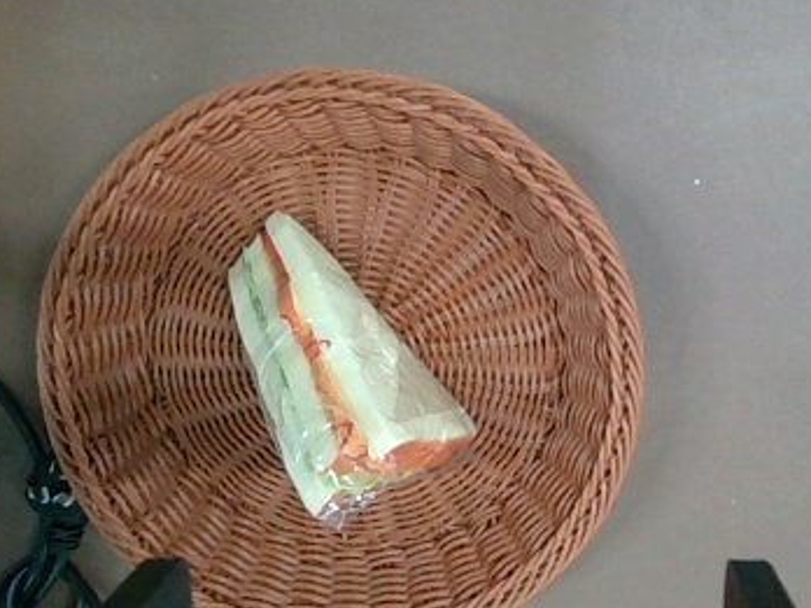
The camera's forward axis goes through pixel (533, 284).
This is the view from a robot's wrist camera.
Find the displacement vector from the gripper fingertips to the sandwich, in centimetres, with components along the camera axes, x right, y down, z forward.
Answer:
(-7.0, -1.5, 22.3)
